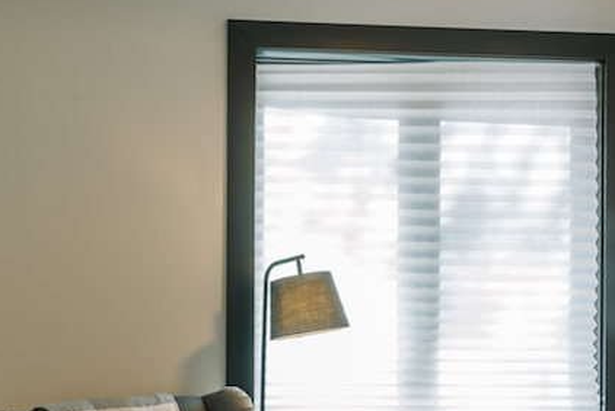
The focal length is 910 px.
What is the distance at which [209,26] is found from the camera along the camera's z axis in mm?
3041

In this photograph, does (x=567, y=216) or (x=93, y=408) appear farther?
(x=567, y=216)

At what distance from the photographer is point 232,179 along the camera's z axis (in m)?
3.01

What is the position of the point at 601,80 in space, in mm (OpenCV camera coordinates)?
(1044, -442, 3287)

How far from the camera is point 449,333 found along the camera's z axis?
3.18 meters

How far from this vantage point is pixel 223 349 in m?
3.01

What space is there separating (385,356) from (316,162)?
71cm

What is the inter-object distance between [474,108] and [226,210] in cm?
95

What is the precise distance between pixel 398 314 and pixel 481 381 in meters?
0.38

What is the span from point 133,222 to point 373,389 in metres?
1.01

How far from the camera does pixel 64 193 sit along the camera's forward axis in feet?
9.60

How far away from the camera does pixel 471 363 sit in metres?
3.19

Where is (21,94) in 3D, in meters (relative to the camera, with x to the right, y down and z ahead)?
(-0.93, -0.36, 2.92)

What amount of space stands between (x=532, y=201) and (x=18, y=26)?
6.06 feet

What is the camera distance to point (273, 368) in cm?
308

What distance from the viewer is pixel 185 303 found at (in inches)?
117

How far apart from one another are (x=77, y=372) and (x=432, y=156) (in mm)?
1404

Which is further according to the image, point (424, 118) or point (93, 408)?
point (424, 118)

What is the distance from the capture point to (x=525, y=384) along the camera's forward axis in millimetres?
3217

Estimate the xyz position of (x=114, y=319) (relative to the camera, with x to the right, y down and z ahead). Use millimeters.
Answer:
(-632, 375, 2936)
